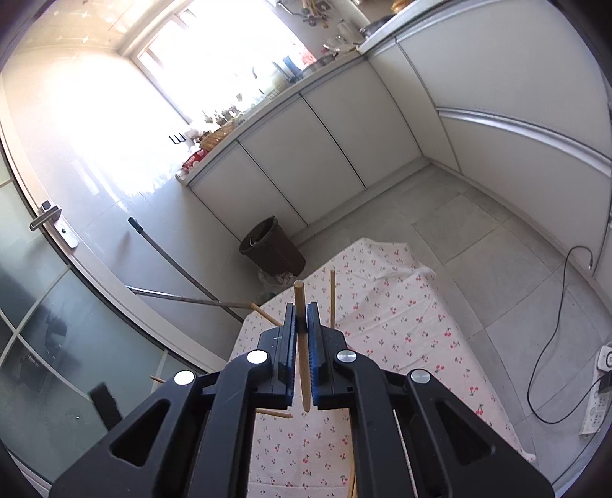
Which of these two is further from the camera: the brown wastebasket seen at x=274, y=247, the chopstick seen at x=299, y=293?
From the camera's viewpoint, the farther of the brown wastebasket seen at x=274, y=247 and the chopstick seen at x=299, y=293 is the brown wastebasket.
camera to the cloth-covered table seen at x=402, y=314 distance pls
From where the picture was taken, the cloth-covered table seen at x=402, y=314 is about 425 mm away.
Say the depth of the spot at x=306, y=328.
In camera coordinates, the spot at x=306, y=328 has a depth of 117 mm.
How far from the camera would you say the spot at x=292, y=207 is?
By my estimate, the spot at x=292, y=207 is 1322 mm from the camera.
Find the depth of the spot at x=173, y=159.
The spot at x=173, y=159 has a depth from the camera of 1213 mm.
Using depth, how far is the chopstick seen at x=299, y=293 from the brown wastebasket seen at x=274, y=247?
Measured point to point, the chopstick seen at x=299, y=293 and the brown wastebasket seen at x=274, y=247 are 1036 mm apart.
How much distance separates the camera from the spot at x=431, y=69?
Looking through the camera, the spot at x=431, y=69 is about 507 mm away.
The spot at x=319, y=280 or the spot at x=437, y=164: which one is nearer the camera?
The spot at x=319, y=280 and the spot at x=437, y=164 differ in depth, and the closer of them is the spot at x=319, y=280.
